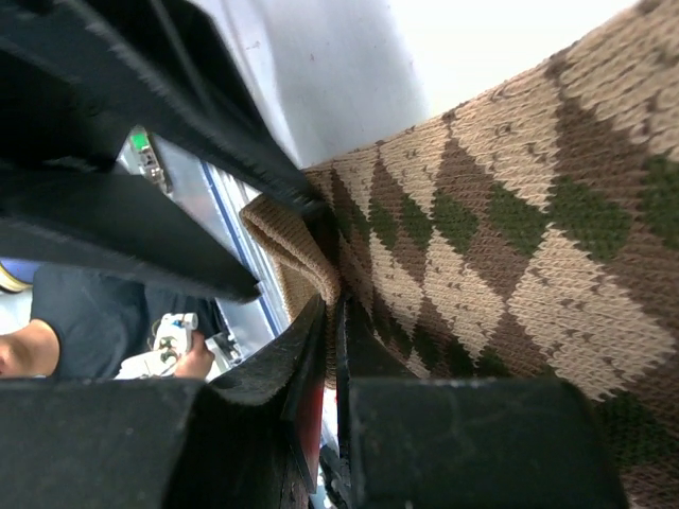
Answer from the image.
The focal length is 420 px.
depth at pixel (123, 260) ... 11.8cm
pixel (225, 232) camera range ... 40.1cm
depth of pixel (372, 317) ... 14.3cm
